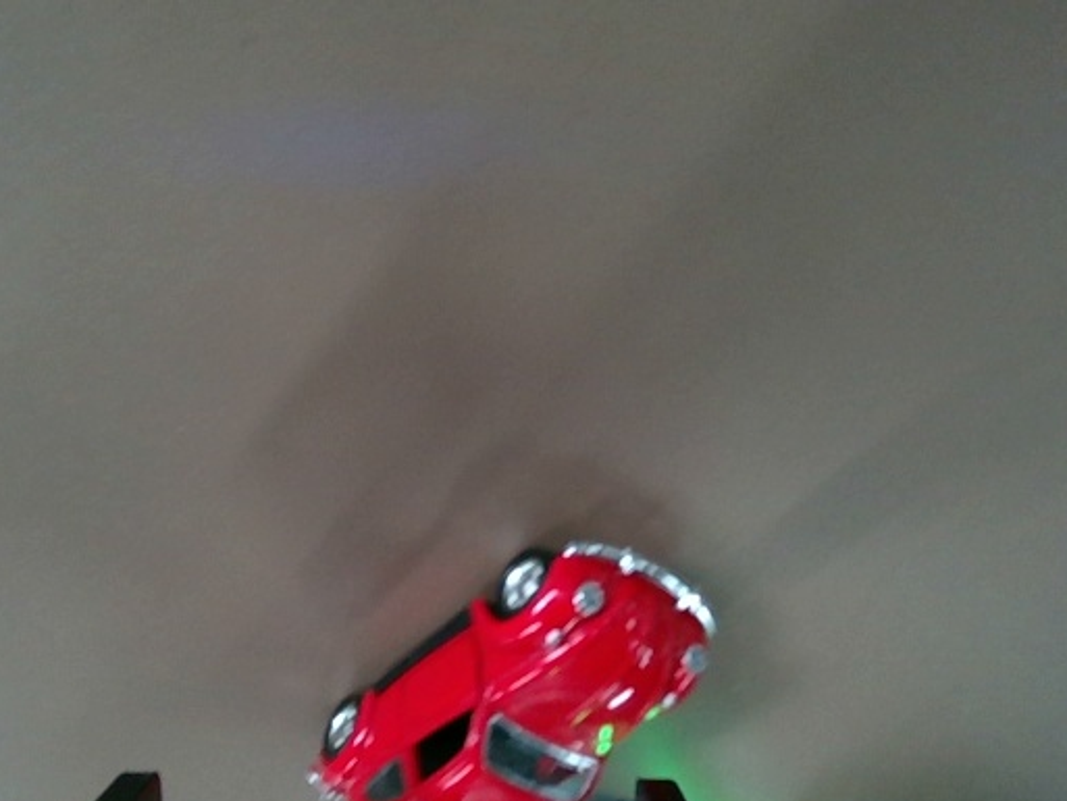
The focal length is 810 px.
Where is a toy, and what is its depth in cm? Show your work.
Pixel: (475, 747)
Opposite edges: (449, 620), (591, 792)
Span in the image = √((591 − 449)² + (792 − 620)²) = 223 px
Real span ≈ 4.9 cm
Distance = focal length × real span / span in the image = 810 × 4.9 / 223 = 17.8 cm
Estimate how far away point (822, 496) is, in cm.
17.1
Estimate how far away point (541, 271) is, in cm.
13.5
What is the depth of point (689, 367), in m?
0.149
